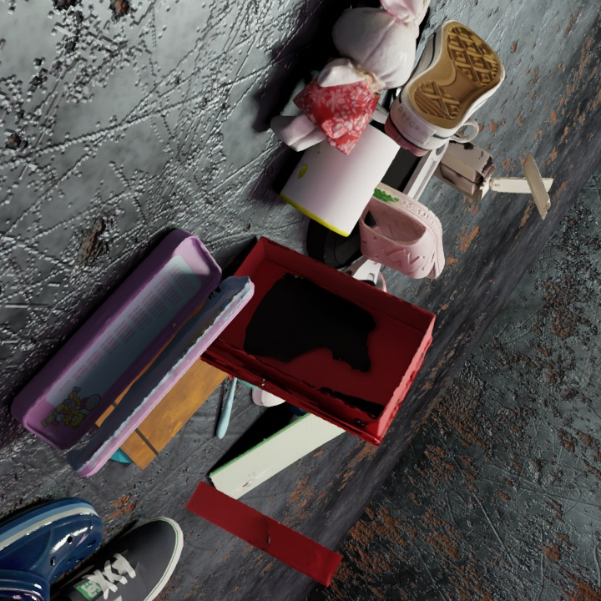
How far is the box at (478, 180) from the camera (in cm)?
106.1
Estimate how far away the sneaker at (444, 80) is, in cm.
77.9
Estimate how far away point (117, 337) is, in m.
0.617
